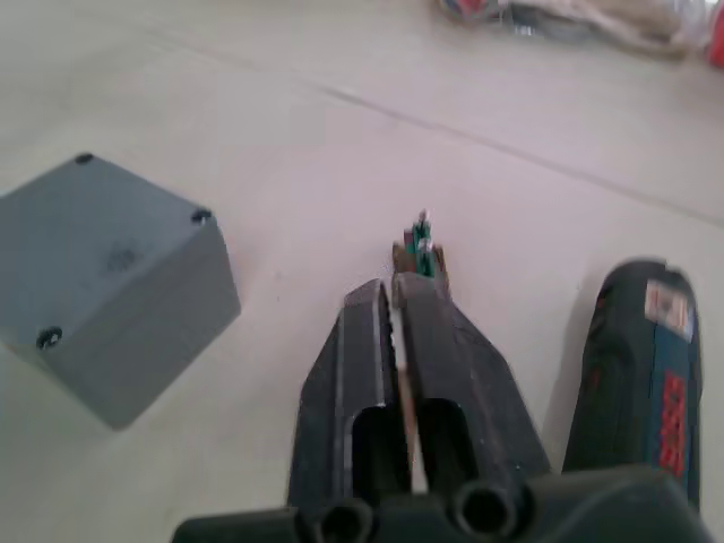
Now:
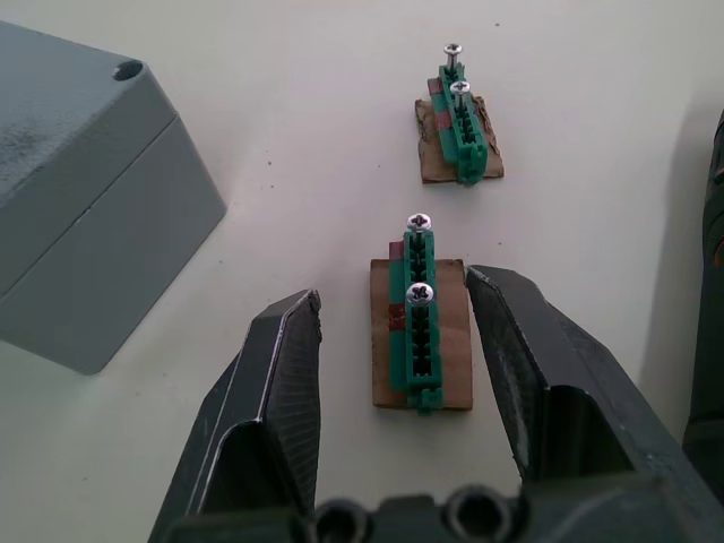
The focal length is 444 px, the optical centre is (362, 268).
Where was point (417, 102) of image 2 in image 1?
[395, 245]
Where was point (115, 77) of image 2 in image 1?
[192, 220]
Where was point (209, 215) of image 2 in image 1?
[227, 312]
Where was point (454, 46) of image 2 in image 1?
[424, 214]
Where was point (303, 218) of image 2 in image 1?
[300, 324]
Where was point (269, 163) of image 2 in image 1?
[278, 277]
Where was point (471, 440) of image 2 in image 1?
hidden
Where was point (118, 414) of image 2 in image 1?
[142, 462]
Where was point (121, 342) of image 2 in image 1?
[148, 404]
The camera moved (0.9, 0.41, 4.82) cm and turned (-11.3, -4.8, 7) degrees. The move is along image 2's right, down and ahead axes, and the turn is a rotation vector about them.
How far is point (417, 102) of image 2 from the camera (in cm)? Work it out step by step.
Same point in image 1: (395, 245)
Lens distortion: small
With the camera's turn undone = (395, 245) rotated by (11.3, 4.8, -7) degrees = (426, 148)
Shift in y = 148 - 102 = 46 px
Pixels from centre = 148 - 268 = -120 px
Depth = (focal length * move down - pixels from centre * move ahead) / shift = (444 * 0.41 - (-120) * 4.82) / 46 = (182.04 - (-578.4)) / 46 = 760.44 / 46 = 16.5 cm
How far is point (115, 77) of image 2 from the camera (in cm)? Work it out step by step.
Same point in image 1: (192, 220)
Lens distortion: small
With the camera's turn undone = (192, 220) rotated by (11.3, 4.8, -7) degrees = (218, 151)
Shift in x = 218 - 115 = 103 px
Pixels from centre = 218 - 362 = -144 px
Depth = (focal length * move right - pixels from centre * move ahead) / shift = (444 * 0.9 - (-144) * 4.82) / 103 = (399.6 - (-694.08)) / 103 = 1093.68 / 103 = 10.6 cm
